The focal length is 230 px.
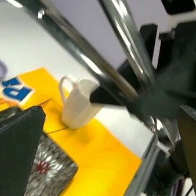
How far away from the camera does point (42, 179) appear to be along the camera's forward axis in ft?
1.41

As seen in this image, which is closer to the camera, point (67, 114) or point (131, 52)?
point (131, 52)

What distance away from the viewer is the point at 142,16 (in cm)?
78.9

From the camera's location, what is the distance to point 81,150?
0.53 meters

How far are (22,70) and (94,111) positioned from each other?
23.6 centimetres

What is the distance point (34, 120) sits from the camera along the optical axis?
13.5cm

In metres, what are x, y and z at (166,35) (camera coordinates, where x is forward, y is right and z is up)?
(0.261, 0.082, 0.074)

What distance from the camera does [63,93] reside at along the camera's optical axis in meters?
0.57

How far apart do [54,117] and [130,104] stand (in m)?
0.40

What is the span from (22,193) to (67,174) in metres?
0.34

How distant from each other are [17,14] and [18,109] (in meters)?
0.46

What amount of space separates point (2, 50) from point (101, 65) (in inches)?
20.53

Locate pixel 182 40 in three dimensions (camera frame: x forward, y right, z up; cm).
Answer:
(22.2, 8.6, 5.8)

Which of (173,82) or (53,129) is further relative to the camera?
(53,129)

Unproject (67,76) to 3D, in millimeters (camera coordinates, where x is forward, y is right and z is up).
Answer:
(535, -71, 50)

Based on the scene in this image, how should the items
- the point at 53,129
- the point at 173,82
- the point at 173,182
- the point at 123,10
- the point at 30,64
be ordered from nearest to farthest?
the point at 123,10, the point at 173,82, the point at 53,129, the point at 173,182, the point at 30,64

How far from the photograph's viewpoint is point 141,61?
174 millimetres

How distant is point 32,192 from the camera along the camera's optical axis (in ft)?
1.32

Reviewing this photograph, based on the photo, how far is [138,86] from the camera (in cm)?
19.5

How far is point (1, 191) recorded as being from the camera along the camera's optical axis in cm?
10.1

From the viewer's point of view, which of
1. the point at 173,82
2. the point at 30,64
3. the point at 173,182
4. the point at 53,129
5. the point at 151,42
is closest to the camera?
the point at 173,82

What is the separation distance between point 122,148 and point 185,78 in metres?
0.44

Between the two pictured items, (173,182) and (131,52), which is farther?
(173,182)
